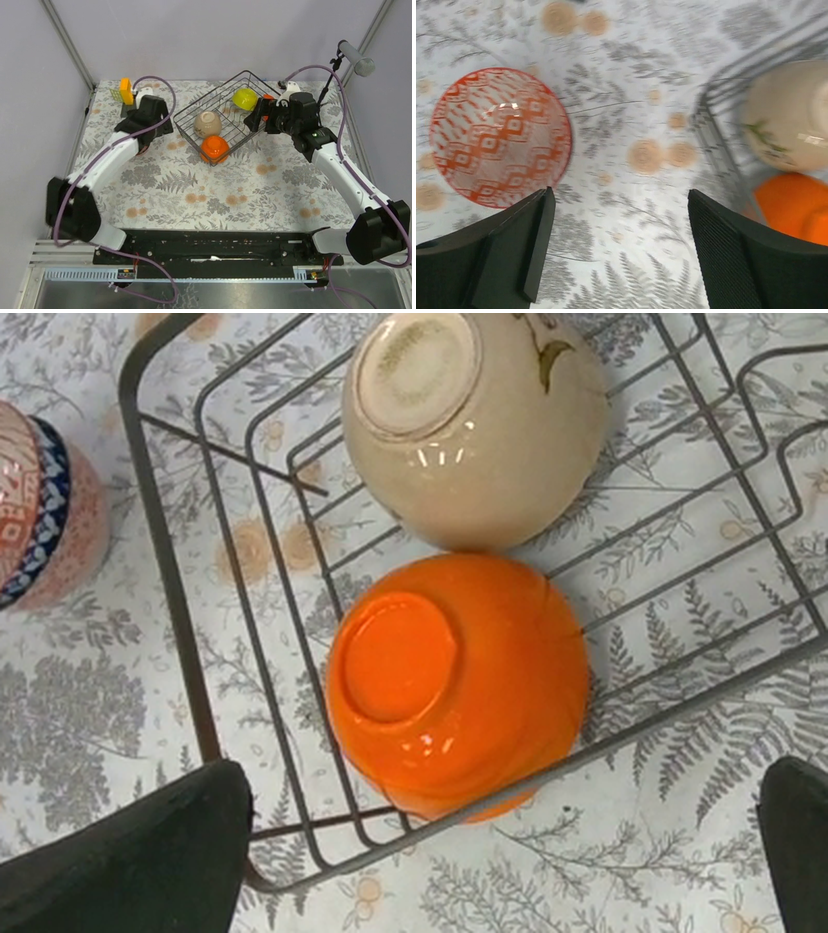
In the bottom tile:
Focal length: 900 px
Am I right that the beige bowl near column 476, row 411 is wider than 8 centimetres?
Yes.
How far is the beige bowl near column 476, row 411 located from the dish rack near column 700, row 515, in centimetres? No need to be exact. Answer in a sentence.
distance from the beige bowl near column 476, row 411 to the dish rack near column 700, row 515 is roughly 11 centimetres
